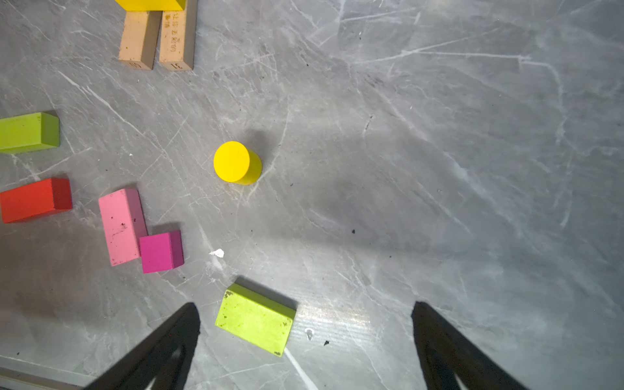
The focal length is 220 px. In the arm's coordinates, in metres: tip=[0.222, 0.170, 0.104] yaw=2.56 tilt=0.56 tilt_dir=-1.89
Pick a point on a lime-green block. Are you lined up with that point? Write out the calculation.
Lime-green block: pixel (250, 316)
Spot straight below the gripper: (320, 260)
Error right in the picture ~ -0.055 m
Error up in the picture ~ -0.038 m
Picture right, in the arm's axes = (cos(yaw), sin(yaw)) = (cos(2.56), sin(2.56)) = (-0.836, 0.549)
Picture up, in the arm's axes = (-sin(yaw), cos(yaw)) = (-0.549, -0.836)
Move = error right * picture right + error up * picture up = -0.055 * (-0.836, 0.549) + (-0.038) * (-0.549, -0.836) = (0.067, 0.002) m
New position = tip + move = (0.222, 0.170) + (0.067, 0.002) = (0.289, 0.172) m
Length of the move = sqrt(0.067**2 + 0.002**2) = 0.067 m
Lined up (within 0.02 m)? 0.067 >= 0.02, so no
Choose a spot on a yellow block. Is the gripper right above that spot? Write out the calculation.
Yellow block: pixel (237, 161)
Spot straight below the gripper: (320, 260)
Error right in the picture ~ -0.061 m
Error up in the picture ~ 0.076 m
Picture right, in the arm's axes = (cos(yaw), sin(yaw)) = (cos(2.56), sin(2.56)) = (-0.836, 0.549)
Picture up, in the arm's axes = (-sin(yaw), cos(yaw)) = (-0.549, -0.836)
Move = error right * picture right + error up * picture up = -0.061 * (-0.836, 0.549) + 0.076 * (-0.549, -0.836) = (0.009, -0.097) m
New position = tip + move = (0.222, 0.170) + (0.009, -0.097) = (0.231, 0.073) m
Length of the move = sqrt(0.009**2 + (-0.097)**2) = 0.097 m
Lined up (within 0.02 m)? 0.097 >= 0.02, so no
